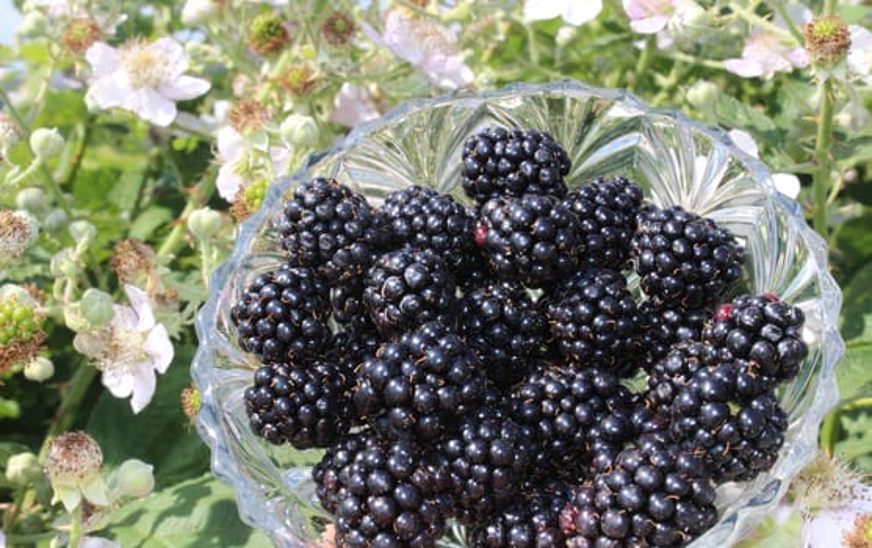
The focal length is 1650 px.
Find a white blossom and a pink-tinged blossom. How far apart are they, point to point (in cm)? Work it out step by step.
White blossom: pixel (129, 349), depth ≈ 37.9 cm
Pink-tinged blossom: pixel (143, 79), depth ≈ 41.6 cm
Gap across the image ≈ 6.7 cm
Depth gap = 41.6 - 37.9 = 3.7 cm
Distance = √(gap across the image² + depth gap²) = √(6.7² + 3.7²) = 7.7 cm
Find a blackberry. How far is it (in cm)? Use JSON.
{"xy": [420, 384], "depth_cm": 32.4}
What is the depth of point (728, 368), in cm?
31.7
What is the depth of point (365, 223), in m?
0.353
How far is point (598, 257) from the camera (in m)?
0.358
